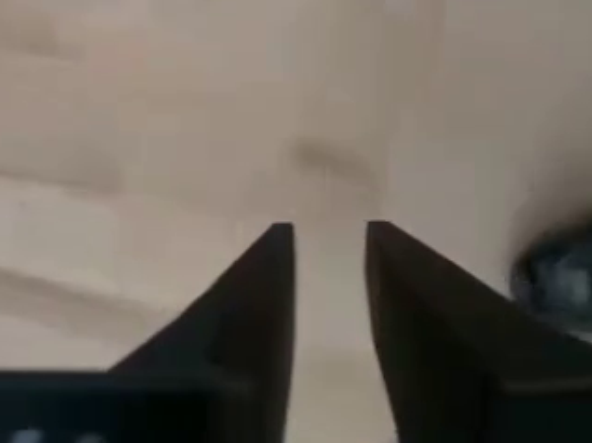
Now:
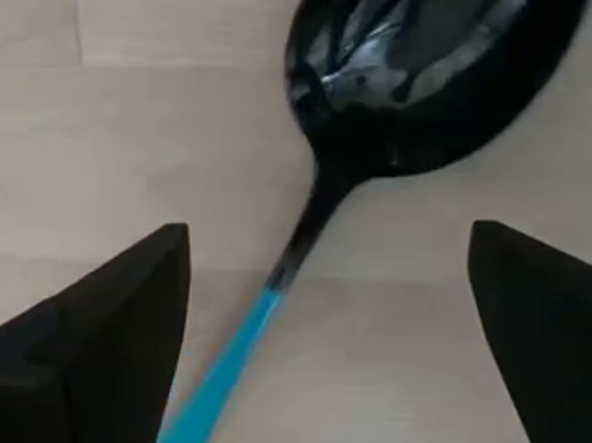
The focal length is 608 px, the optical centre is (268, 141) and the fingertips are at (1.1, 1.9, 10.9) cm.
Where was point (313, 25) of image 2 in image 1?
[536, 258]
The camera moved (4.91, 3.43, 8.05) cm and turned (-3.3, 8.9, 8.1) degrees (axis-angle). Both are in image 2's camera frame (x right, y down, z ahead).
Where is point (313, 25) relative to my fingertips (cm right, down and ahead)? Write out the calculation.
Match in image 1: (536, 258)
Lens distortion: small
Corrected for the turn = (536, 258) rotated by (3.3, -8.9, -8.1) degrees = (439, 187)
Parallax in y = 187 - 25 = 162 px
Pixels from centre = 187 - 141 = 46 px
Depth = (focal length * move down - pixels from centre * move ahead) / parallax = (608 * 3.43 - 46 * 8.05) / 162 = (2085.44 - 370.3) / 162 = 1715.14 / 162 = 10.6 cm
Right of the camera = (x - centre x) * depth / focal length = (313 - 268) * 10.6 / 608 = 0.8 cm
Down from the camera = (y - centre y) * depth / focal length = (25 - 141) * 10.6 / 608 = -2.0 cm
Offset = (right, down, depth) - fingertips = (0.8, -2.0, 10.6) - (1.1, 1.9, 10.9) = (-0.3, -3.9, -0.3) cm
Would the fingertips close on that exact spot? no
